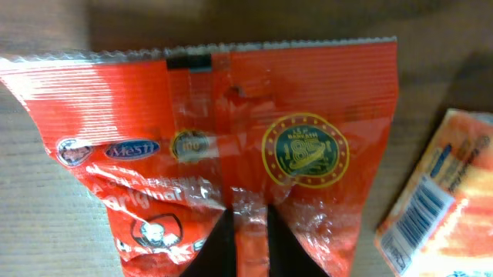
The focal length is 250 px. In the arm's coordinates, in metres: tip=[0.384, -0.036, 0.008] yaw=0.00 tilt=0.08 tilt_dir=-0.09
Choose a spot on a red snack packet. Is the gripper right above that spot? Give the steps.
Red snack packet: at (240, 128)
Where the gripper would land: (243, 229)
Offset right in the image ≈ -0.001 m
Offset up in the image ≈ 0.040 m
Image right, in the arm's axes = (cos(yaw), sin(yaw)) = (cos(0.00), sin(0.00)) = (1.000, 0.000)
Image up, in the arm's axes = (-sin(yaw), cos(yaw)) = (0.000, 1.000)
Move = offset right × image right + offset up × image up = -0.001 × (1.000, 0.000) + 0.040 × (0.000, 1.000) = (-0.001, 0.040) m
New position = tip + move = (0.384, -0.036) + (-0.001, 0.040) = (0.383, 0.004) m
Distance to move = √((-0.001)² + 0.040²) = 0.040 m
Lined up (within 0.02 m)? 0.040 ≥ 0.02, so no
